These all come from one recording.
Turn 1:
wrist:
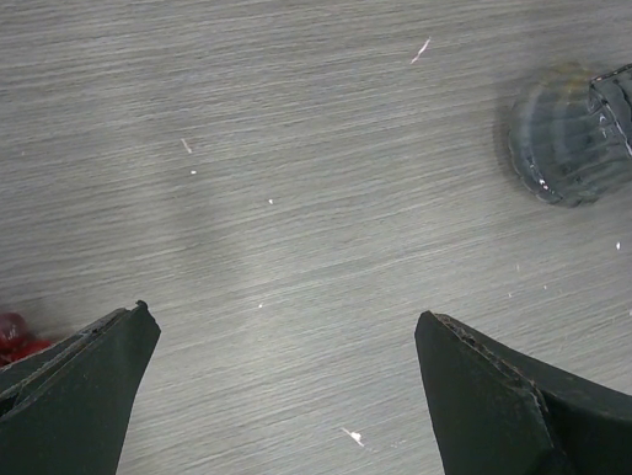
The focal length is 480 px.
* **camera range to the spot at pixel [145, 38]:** 31.2 centimetres
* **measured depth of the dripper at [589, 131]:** 32.0 centimetres
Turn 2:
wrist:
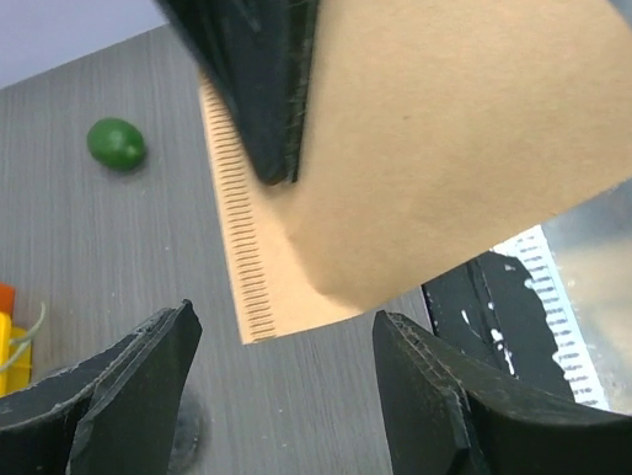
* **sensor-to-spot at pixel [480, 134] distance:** 11.3 centimetres
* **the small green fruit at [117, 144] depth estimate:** 61.7 centimetres
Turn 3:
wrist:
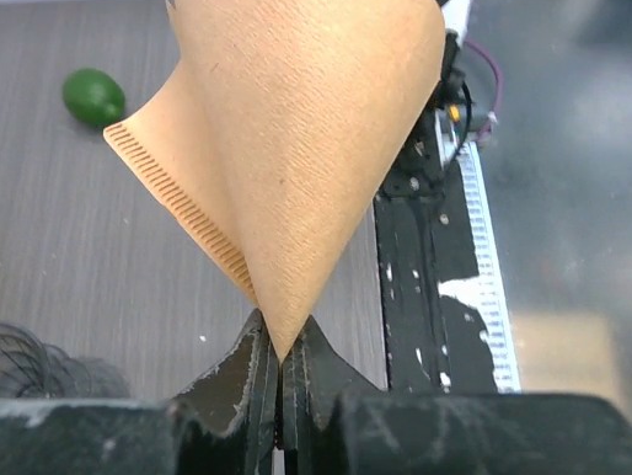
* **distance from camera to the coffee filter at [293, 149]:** 9.0 centimetres
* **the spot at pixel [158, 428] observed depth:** 3.2 centimetres
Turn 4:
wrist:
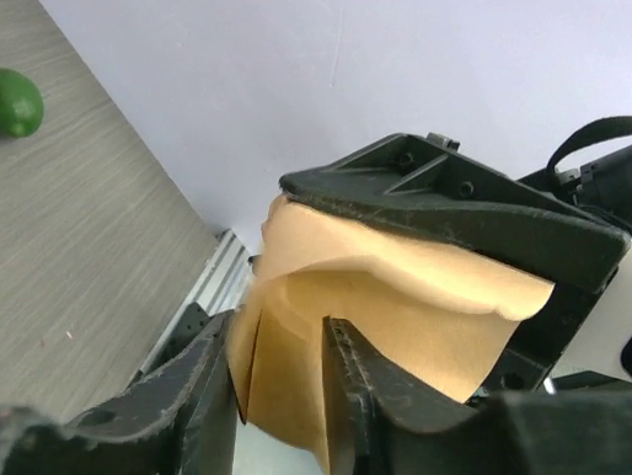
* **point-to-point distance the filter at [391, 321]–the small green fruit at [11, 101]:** 55.8 centimetres
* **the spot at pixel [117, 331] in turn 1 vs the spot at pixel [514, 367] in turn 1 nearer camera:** the spot at pixel [514, 367] in turn 1
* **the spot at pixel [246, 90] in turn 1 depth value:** 33.1 centimetres
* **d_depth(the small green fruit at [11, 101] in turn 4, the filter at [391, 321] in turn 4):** 38.2 centimetres
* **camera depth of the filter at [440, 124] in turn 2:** 11.3 centimetres
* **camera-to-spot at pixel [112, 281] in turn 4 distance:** 62.3 centimetres
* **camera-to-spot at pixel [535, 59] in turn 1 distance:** 39.5 centimetres
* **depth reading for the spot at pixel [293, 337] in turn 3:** 10.3 centimetres
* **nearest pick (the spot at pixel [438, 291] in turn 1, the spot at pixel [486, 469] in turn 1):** the spot at pixel [486, 469] in turn 1
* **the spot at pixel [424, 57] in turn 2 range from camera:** 11.1 centimetres
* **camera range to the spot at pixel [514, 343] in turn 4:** 19.1 centimetres
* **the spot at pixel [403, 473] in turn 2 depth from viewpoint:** 11.2 centimetres
